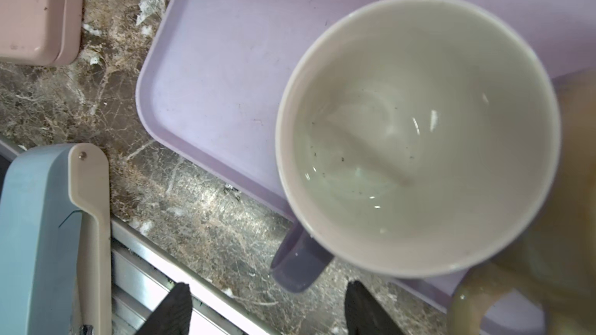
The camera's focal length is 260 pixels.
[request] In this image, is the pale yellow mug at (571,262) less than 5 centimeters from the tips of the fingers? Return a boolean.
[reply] False
